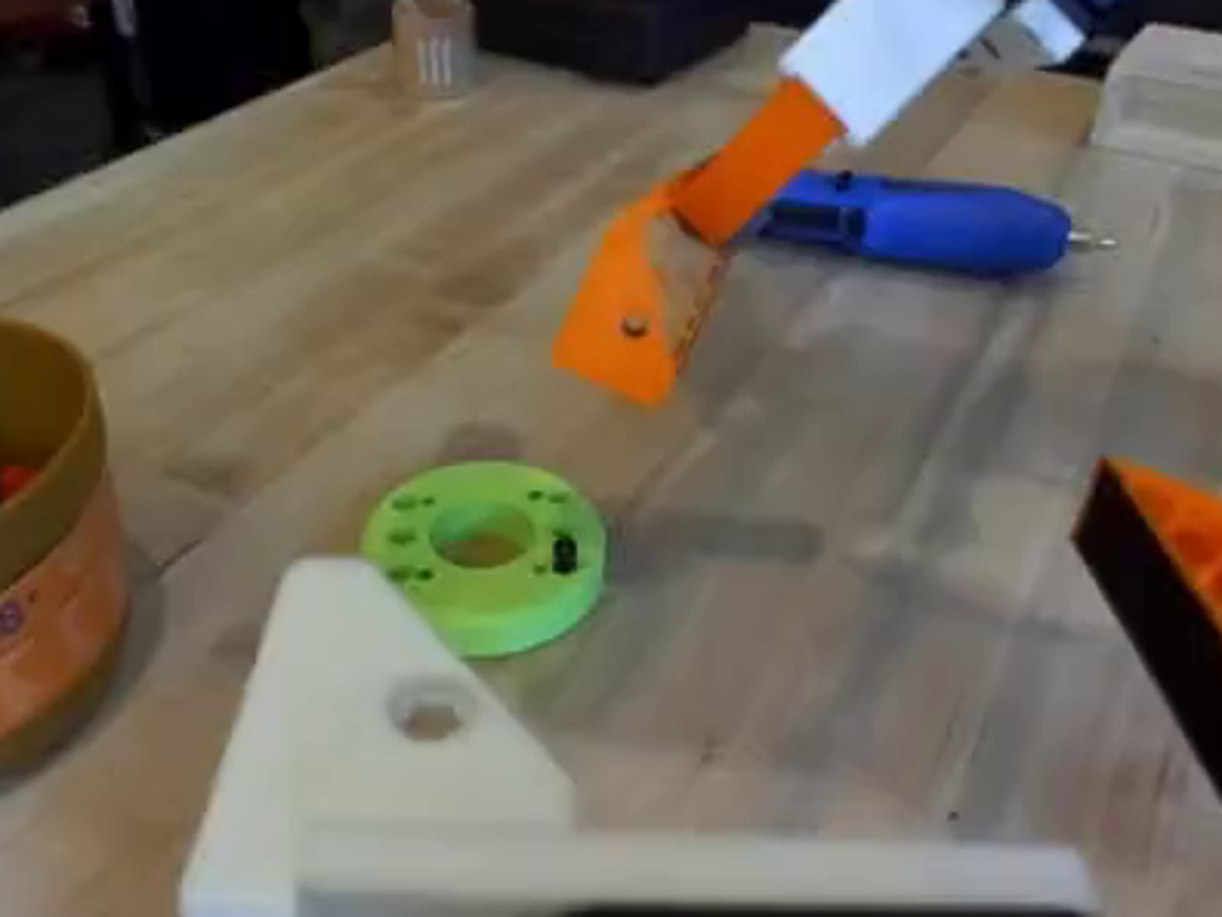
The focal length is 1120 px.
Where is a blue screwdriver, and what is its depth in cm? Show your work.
Pixel: (951, 226)
Opposite edges: (929, 268), (942, 182)
Size in pixels = √((942 - 929)² + (268 - 182)²) = 87 px
Physical size ≈ 4.5 cm
Depth = focal length × physical size / size in pixels = 1120 × 4.5 / 87 = 57.9 cm
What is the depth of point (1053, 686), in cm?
38.0
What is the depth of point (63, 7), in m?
1.515
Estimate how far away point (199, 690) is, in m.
0.379
